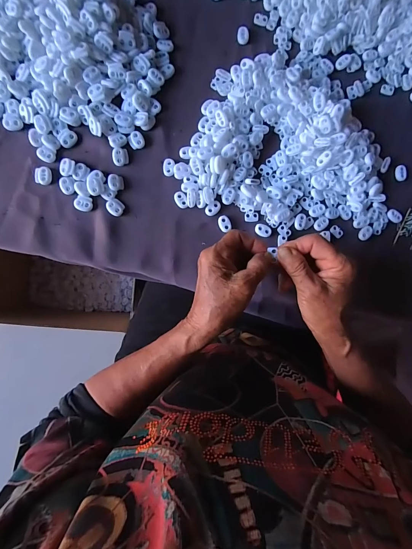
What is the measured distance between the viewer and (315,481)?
0.189 m

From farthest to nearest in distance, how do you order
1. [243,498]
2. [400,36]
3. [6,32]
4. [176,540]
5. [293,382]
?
[400,36]
[6,32]
[293,382]
[243,498]
[176,540]

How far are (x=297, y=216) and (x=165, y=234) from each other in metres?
0.181

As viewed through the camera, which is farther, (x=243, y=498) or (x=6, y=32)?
(x=6, y=32)

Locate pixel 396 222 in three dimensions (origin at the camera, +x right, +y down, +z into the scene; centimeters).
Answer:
(27.1, -7.3, 40.5)

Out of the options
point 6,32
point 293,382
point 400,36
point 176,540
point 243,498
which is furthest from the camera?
point 400,36

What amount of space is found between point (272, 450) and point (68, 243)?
0.315 m

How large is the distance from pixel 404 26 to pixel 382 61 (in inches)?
1.78

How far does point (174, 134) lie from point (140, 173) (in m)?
0.068

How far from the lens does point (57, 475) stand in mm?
214

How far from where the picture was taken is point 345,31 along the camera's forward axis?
391 millimetres

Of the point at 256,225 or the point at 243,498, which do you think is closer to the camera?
the point at 243,498

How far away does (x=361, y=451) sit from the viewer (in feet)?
0.708

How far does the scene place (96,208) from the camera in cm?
36.3

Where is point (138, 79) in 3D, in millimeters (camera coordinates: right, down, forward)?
(-86, -248, 362)

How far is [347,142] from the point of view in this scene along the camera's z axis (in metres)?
0.378

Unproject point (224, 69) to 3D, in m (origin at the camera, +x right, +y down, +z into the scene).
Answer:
(0.024, -0.272, 0.378)

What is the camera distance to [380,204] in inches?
15.59

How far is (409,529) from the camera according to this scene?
0.171m

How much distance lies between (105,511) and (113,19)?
0.483 m

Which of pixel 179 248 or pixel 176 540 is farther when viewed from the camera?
pixel 179 248

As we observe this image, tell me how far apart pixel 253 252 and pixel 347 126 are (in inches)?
9.33

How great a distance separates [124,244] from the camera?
36.4 centimetres
